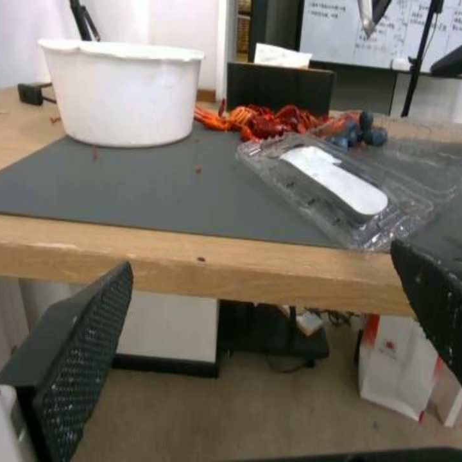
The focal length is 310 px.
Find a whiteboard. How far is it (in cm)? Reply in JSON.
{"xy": [333, 36], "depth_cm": 229.6}
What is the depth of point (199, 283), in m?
0.227
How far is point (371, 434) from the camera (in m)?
1.024
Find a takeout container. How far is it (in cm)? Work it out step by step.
Position in the image: (125, 95)
Opposite edges: (54, 89), (195, 101)
Span in the image = √((195 − 54)² + (101 − 89)²) = 142 px
Real span ≈ 18.4 cm
Depth = focal length × real span / span in the image = 310 × 18.4 / 142 = 40.2 cm
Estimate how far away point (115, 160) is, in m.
0.375
